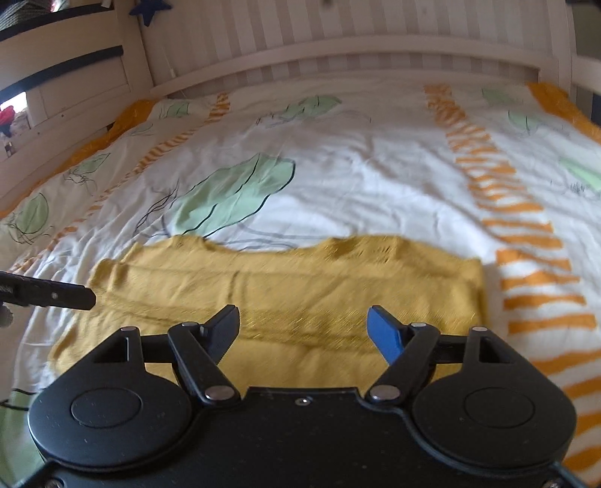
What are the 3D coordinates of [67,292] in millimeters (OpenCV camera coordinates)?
(-167, 33, 144)

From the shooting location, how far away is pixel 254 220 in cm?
36.5

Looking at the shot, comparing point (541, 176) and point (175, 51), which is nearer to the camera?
point (541, 176)

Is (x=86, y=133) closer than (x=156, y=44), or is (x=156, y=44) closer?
(x=86, y=133)

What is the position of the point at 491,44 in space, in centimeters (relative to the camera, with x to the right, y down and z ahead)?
(68.9, -74.4, 64.9)

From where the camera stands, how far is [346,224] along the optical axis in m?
0.31

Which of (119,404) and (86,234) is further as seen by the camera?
(86,234)

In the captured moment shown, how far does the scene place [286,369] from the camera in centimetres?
18.2

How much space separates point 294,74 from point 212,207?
0.87m

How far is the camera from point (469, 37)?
69.6 centimetres

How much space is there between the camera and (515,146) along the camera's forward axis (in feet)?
1.29

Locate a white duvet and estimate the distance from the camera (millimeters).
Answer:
(357, 169), 411 millimeters

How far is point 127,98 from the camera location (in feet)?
3.38

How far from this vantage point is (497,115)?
0.53 m

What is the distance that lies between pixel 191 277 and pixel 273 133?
1.666ft

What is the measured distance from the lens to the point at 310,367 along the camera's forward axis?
0.18m

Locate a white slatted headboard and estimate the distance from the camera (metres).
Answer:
(338, 33), 0.853 metres

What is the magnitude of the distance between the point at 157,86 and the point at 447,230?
1469mm

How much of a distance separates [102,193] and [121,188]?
0.357 feet
